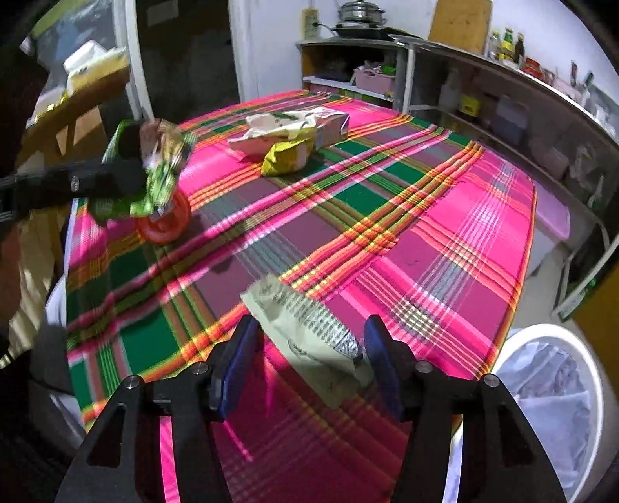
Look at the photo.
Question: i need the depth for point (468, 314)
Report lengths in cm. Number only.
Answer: 12.5

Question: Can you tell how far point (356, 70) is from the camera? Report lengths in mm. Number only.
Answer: 893

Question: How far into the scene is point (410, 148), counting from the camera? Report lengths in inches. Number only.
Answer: 11.0

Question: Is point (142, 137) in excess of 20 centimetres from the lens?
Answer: no

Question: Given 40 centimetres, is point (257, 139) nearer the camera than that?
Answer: yes

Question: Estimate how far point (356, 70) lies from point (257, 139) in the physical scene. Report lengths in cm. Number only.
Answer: 104.1

